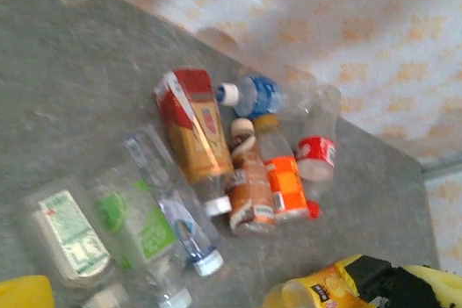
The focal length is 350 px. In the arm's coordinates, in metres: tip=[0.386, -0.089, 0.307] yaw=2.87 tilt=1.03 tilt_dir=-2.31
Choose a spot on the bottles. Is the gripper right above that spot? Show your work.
Bottles: pixel (203, 173)
Where the gripper would land: (32, 302)
Offset right in the picture ≈ 0.144 m
Offset up in the picture ≈ 0.139 m
Picture right, in the arm's axes = (cos(yaw), sin(yaw)) = (cos(2.87), sin(2.87)) = (-0.963, 0.268)
Picture up, in the arm's axes = (-sin(yaw), cos(yaw)) = (-0.268, -0.963)
Move = offset right × picture right + offset up × picture up = 0.144 × (-0.963, 0.268) + 0.139 × (-0.268, -0.963) = (-0.176, -0.095) m
Goal = tip + move = (0.386, -0.089) + (-0.176, -0.095) = (0.210, -0.184) m
Distance to move = √((-0.176)² + (-0.095)²) = 0.200 m
Lined up (within 0.02 m)? 0.200 ≥ 0.02, so no
